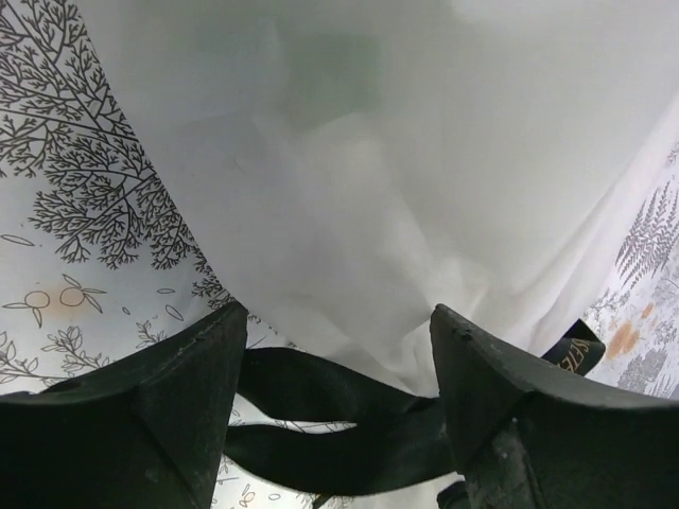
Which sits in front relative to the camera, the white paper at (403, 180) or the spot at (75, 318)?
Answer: Going with the spot at (75, 318).
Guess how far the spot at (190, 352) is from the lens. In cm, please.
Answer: 9.6 cm, roughly.
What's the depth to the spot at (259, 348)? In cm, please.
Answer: Roughly 17.9 cm.
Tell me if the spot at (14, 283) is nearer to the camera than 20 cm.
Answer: Yes.
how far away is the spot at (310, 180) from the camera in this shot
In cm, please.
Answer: Depth: 17.3 cm.
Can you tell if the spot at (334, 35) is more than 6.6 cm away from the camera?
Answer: Yes.
